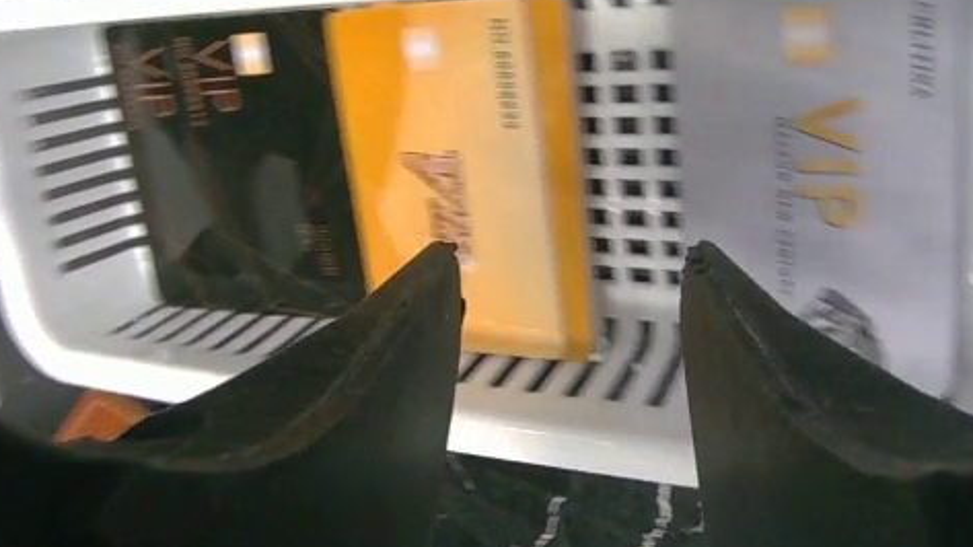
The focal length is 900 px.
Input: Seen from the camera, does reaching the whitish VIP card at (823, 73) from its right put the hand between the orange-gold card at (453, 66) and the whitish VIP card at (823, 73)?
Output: no
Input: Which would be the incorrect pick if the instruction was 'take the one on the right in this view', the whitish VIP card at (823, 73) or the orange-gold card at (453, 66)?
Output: the orange-gold card
